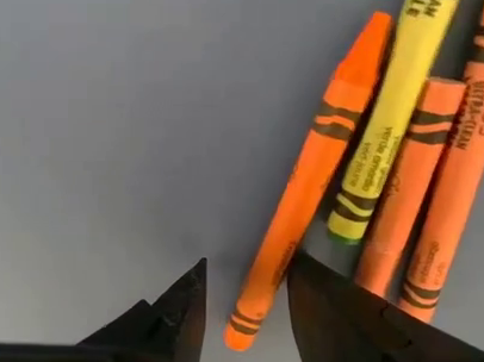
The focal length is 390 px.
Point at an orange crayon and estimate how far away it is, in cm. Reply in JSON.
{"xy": [348, 93], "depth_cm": 8.1}
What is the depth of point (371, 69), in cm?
8.0
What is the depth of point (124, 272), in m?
0.114
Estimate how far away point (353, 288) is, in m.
0.078
